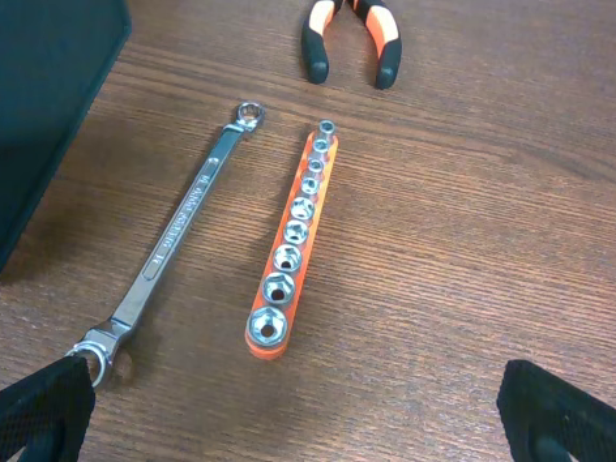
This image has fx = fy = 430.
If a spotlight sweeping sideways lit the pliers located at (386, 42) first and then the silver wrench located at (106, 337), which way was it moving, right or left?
Left
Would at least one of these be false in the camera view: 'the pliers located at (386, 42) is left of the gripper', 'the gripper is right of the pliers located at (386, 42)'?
Yes
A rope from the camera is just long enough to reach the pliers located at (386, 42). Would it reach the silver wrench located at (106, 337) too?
Yes
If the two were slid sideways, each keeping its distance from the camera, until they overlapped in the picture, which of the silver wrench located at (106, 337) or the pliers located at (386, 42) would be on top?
The silver wrench
